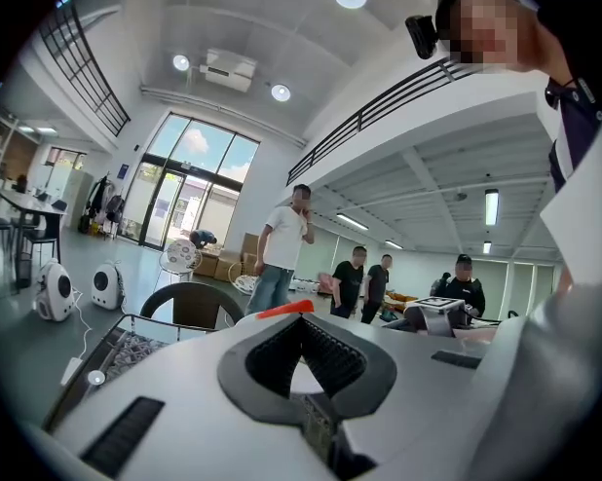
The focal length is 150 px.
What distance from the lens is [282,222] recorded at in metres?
1.365

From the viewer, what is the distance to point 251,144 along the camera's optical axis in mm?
4159

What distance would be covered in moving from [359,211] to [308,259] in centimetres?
245.2

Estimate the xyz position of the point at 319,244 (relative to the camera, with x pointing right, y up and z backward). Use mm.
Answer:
(694, -160, -5329)

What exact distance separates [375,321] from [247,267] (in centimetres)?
366.1

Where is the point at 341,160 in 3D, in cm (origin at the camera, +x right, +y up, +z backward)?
(55.9, 111.6, -185.7)

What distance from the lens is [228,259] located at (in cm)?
301.8

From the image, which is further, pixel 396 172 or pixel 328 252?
pixel 328 252

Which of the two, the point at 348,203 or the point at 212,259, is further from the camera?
the point at 348,203

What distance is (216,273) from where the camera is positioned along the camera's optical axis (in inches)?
109.62

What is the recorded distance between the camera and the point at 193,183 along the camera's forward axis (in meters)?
3.459

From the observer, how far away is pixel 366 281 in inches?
94.85

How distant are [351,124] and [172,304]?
10.675 feet

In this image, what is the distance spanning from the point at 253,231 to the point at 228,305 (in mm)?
3429

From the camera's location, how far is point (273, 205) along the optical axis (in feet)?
13.970

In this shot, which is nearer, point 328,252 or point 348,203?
point 348,203

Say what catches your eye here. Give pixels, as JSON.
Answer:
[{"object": "slice", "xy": [285, 309]}, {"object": "white plate", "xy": [307, 381]}]

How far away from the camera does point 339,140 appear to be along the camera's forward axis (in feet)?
7.912
